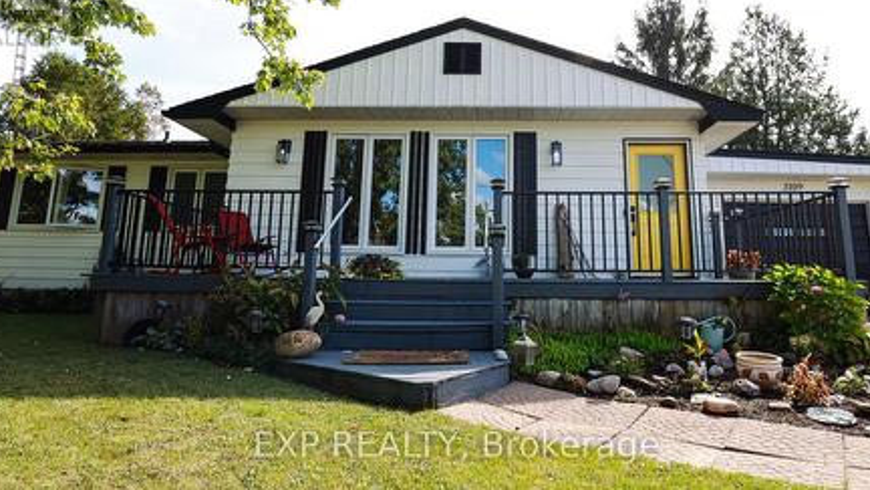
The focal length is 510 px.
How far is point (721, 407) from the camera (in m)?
3.425
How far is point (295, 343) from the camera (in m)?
4.379
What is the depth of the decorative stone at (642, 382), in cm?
404.9
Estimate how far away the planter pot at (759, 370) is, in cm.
407.8
